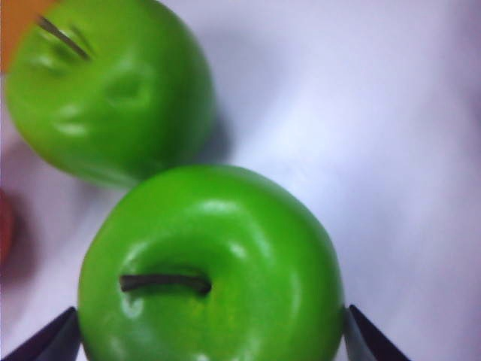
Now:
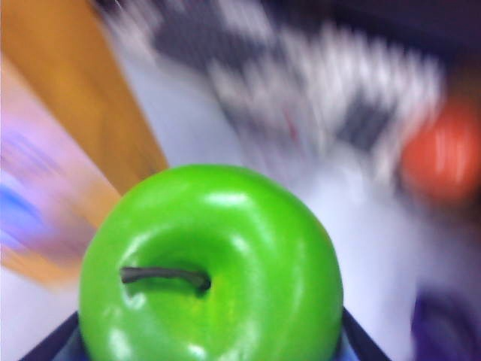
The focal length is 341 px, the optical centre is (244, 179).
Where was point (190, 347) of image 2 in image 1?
moved
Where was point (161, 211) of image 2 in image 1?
moved
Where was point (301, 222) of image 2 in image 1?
moved
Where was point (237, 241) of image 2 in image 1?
moved
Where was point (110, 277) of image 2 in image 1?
moved
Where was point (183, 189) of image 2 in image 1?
moved
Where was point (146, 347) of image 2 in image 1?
moved
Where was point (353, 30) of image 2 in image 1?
out of view
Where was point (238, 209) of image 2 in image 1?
moved
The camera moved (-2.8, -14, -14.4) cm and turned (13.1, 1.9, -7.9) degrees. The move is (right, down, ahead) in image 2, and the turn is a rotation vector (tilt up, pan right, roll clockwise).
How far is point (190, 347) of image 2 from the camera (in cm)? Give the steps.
Same point in image 1: it moved, so can't triangulate
Estimated depth ≈ 8.1 cm
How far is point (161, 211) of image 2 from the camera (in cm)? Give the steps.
Same point in image 1: it moved, so can't triangulate
Estimated depth ≈ 9.2 cm
